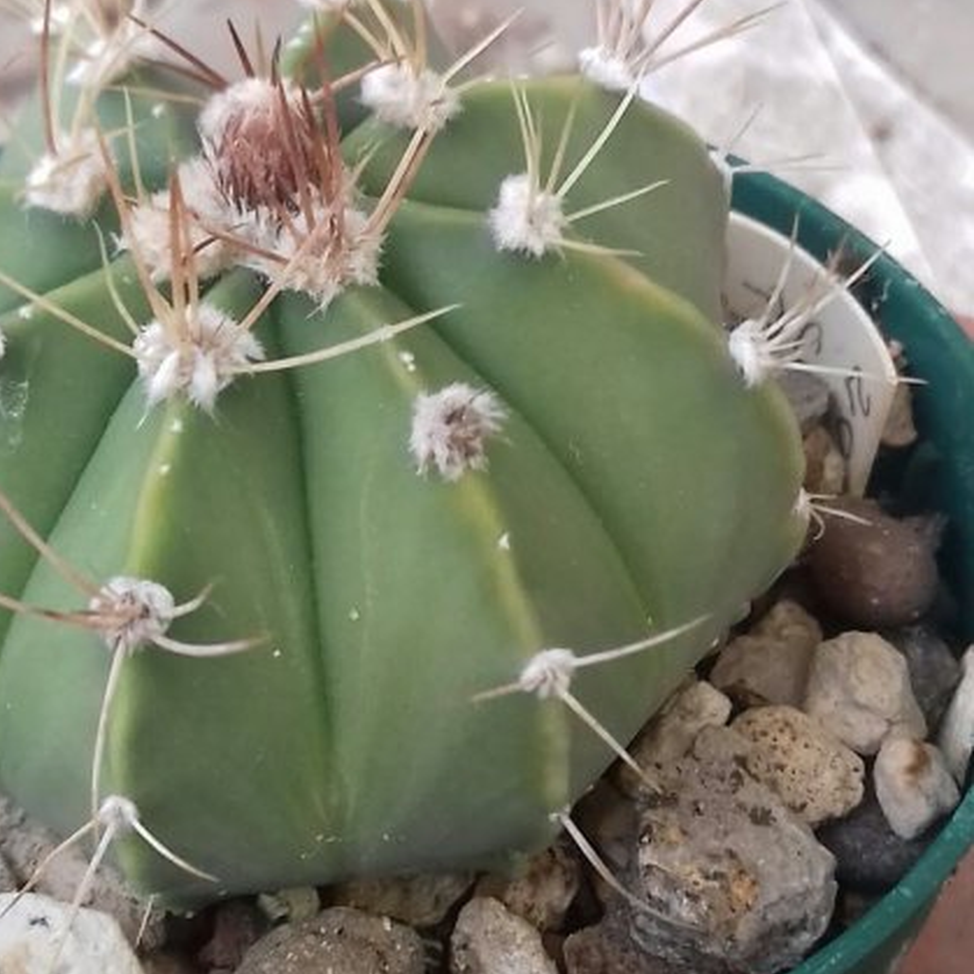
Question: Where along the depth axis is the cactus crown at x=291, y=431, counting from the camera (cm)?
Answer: Its depth is about 20.1 cm.

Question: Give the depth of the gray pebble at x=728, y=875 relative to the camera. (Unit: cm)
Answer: Approximately 21.3 cm.

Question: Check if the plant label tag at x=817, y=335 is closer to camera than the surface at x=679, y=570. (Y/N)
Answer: N

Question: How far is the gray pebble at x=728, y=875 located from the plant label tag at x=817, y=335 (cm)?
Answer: 5.4 cm or so.

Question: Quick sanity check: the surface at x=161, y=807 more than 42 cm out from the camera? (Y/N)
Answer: N

